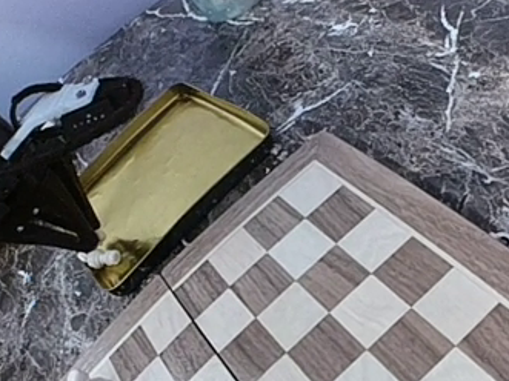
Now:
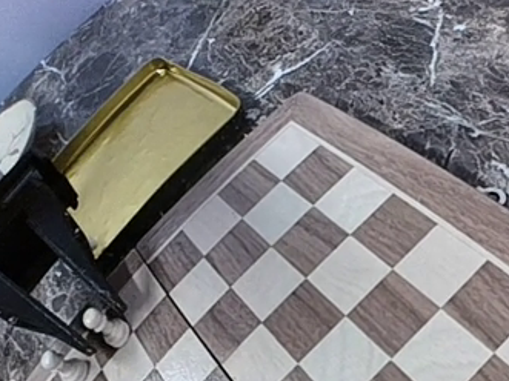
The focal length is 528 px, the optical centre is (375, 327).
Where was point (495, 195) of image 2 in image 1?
[506, 240]
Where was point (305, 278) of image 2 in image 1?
[328, 313]
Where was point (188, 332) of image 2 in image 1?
[213, 358]
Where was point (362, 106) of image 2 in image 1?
[380, 148]
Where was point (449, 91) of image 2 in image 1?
[464, 137]
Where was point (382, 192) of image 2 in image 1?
[401, 234]
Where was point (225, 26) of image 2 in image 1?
[246, 59]
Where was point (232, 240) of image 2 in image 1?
[258, 272]
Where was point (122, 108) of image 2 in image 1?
[143, 133]
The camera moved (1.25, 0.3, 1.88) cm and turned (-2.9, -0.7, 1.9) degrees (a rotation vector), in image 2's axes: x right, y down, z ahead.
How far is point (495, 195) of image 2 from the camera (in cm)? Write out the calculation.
Same point in image 1: (506, 240)
Lens distortion: too large to triangulate
Depth by eye ~ 26.4 cm
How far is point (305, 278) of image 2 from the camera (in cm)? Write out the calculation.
Same point in image 1: (328, 313)
Lens distortion: small
Corrected for the turn = (328, 313) rotated by (2.9, 0.7, -1.9) degrees = (334, 288)
Shift in x = 334 - 305 = 29 px
Pixels from centre = 334 - 375 = -41 px
Depth = (focal length * move right - pixels from centre * move ahead) / shift = (528 * 1.25 - (-41) * 1.88) / 29 = (660 - (-77.08)) / 29 = 737.08 / 29 = 25.4 cm
